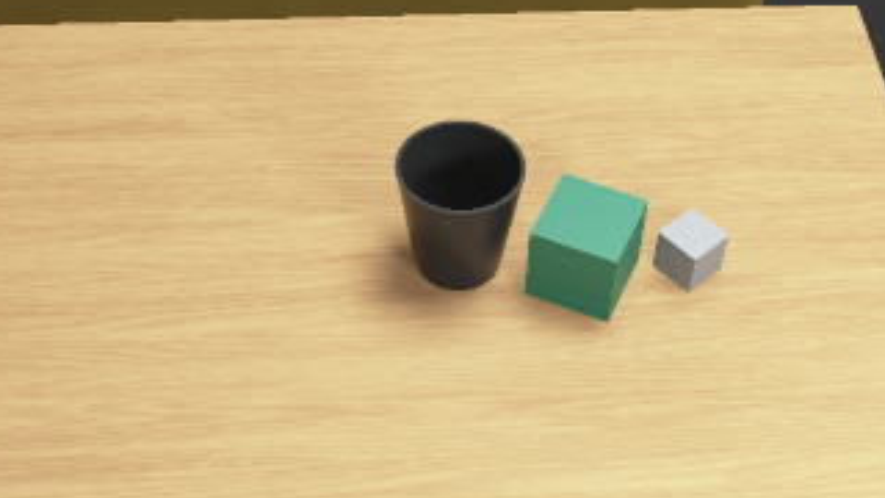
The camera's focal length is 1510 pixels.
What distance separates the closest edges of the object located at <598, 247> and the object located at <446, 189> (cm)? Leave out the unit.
1.5
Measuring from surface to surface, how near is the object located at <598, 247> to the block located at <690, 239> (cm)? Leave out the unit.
0.9
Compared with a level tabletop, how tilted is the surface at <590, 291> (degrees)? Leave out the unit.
90
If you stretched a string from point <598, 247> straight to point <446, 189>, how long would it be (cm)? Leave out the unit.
11.7
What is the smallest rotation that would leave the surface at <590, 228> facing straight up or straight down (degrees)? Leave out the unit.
0
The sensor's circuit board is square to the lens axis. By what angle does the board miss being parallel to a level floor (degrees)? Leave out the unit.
42
